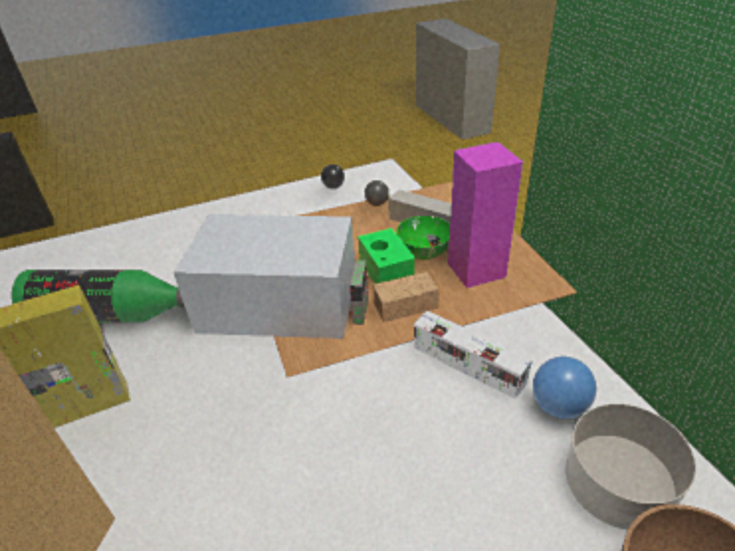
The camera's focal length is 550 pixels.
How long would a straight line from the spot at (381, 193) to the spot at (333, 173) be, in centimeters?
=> About 10.5 cm
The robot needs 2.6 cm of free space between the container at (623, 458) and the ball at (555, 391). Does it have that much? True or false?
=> False
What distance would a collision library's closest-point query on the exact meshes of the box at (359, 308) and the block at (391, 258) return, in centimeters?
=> About 2.0 cm
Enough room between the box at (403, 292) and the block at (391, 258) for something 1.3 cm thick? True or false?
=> True
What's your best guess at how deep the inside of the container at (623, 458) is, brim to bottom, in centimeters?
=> About 4.8 cm
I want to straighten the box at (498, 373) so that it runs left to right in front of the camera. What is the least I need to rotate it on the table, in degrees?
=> About 38°
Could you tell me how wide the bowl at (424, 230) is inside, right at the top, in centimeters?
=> About 8.2 cm
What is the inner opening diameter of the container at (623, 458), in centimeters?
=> About 10.4 cm
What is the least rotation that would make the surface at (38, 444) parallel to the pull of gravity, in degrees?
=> About 0°
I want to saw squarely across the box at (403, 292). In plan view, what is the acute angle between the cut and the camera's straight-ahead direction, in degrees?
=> About 18°
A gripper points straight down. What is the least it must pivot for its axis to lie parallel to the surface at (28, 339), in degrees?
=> About 0°
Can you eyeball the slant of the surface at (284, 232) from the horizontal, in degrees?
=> About 0°
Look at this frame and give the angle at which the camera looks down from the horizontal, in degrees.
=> About 38°
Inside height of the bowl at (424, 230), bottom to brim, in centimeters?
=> About 3.1 cm
